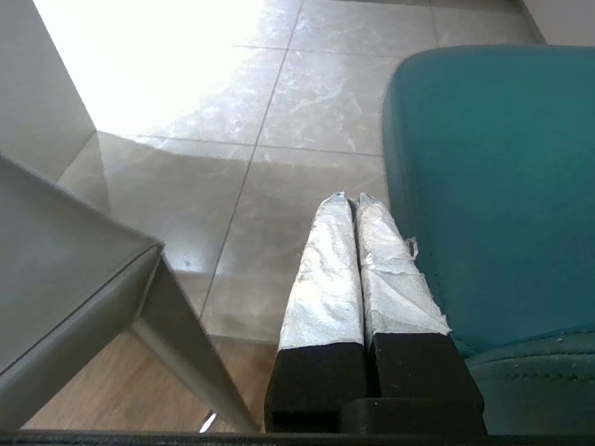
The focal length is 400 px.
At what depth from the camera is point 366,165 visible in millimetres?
1111

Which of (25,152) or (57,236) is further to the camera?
(25,152)

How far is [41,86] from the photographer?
3.498 feet

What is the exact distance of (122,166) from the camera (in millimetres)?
1144

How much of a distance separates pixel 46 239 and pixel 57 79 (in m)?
1.08

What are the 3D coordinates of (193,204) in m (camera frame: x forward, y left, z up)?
(1.041, 0.264, 0.047)

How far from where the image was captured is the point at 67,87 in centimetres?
115.9

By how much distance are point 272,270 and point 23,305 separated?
2.223ft

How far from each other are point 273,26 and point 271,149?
30.63 inches

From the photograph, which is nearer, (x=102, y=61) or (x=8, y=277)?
(x=8, y=277)

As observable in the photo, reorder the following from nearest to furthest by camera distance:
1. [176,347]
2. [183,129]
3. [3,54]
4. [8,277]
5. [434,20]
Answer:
[8,277], [176,347], [3,54], [183,129], [434,20]

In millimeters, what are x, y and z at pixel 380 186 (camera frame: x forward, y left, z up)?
(1062, -221, 95)

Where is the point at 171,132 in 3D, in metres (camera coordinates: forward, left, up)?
(1.229, 0.376, 0.269)

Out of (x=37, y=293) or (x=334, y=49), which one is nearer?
(x=37, y=293)

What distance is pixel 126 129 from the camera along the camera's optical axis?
1250mm

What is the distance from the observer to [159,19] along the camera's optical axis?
5.669ft

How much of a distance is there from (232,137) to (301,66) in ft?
1.48

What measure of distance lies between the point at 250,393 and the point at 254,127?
0.78 meters

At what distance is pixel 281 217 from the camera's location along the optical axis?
1.00 m

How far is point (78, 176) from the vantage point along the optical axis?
112.6cm

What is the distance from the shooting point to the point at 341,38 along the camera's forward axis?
1584 mm

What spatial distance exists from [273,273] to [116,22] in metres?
1.45

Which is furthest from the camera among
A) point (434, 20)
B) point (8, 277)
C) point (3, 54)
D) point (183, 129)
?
point (434, 20)
